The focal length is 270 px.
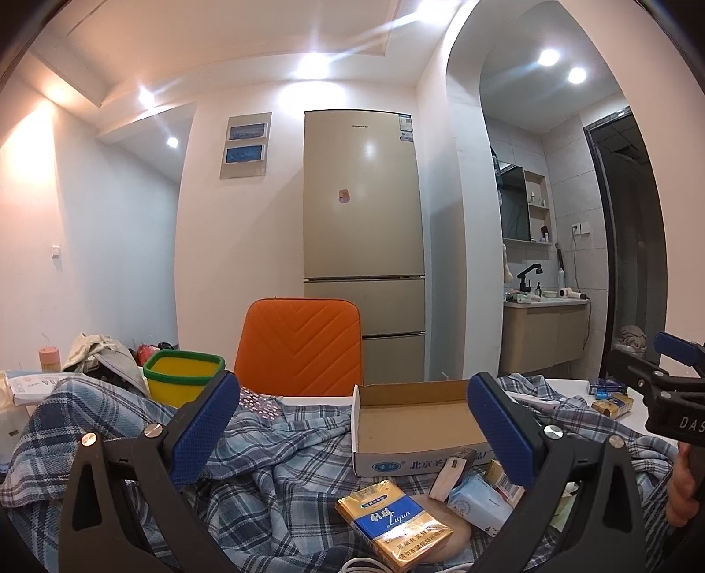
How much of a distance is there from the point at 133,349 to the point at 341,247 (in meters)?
2.897

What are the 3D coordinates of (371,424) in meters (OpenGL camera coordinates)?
(0.031, -0.198, -0.379)

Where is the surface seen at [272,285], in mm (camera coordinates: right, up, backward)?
(-473, 51, -1598)

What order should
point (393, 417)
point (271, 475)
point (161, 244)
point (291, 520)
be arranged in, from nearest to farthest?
point (291, 520) → point (271, 475) → point (393, 417) → point (161, 244)

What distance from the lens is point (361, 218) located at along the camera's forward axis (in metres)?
1.113

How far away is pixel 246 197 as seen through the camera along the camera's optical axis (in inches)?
61.09

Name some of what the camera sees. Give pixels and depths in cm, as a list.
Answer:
- empty shallow cardboard box [413, 419]: 38.5 cm
- blue plaid cloth [273, 476]: 24.3 cm
- pale blue tissue pack [478, 507]: 15.4 cm

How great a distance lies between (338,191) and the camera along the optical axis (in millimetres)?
1098

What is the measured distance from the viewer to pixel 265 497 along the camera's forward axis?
19.8 cm

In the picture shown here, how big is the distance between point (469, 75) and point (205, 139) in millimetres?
1804

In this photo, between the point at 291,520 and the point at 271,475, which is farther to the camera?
the point at 271,475

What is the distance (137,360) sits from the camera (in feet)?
6.869

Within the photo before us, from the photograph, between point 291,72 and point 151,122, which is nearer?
point 291,72

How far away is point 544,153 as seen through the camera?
5.690ft

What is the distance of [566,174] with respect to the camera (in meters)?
1.535

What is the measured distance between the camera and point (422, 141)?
5.360 feet

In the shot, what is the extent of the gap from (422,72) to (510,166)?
38.15 inches

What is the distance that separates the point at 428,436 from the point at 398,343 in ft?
2.697
